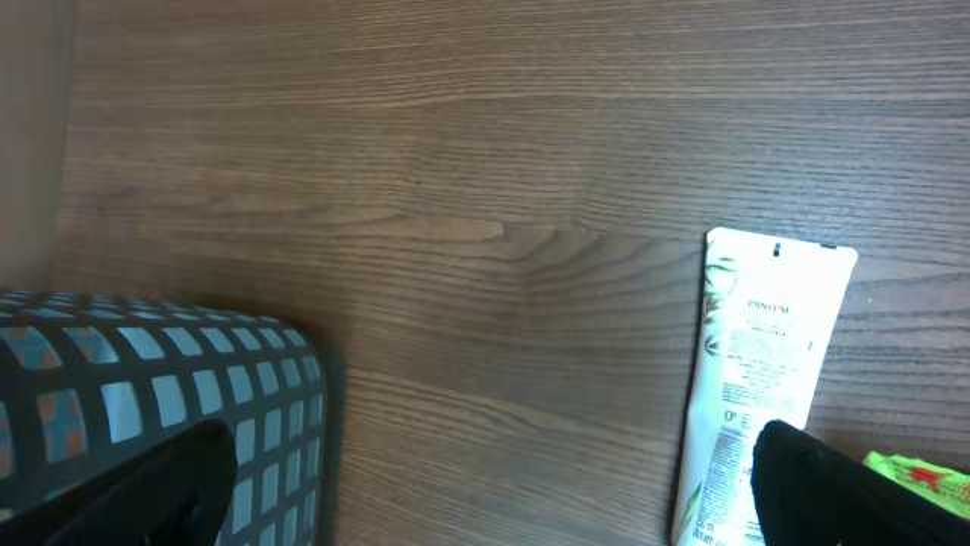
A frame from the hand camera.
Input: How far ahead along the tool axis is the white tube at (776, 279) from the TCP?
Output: approximately 17.9 cm
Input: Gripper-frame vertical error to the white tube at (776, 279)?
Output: down: 5.3 cm
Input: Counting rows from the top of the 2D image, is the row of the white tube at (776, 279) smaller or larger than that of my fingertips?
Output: smaller
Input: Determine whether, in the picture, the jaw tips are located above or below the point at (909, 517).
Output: above
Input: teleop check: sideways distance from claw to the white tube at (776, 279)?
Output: right: 16.5 cm
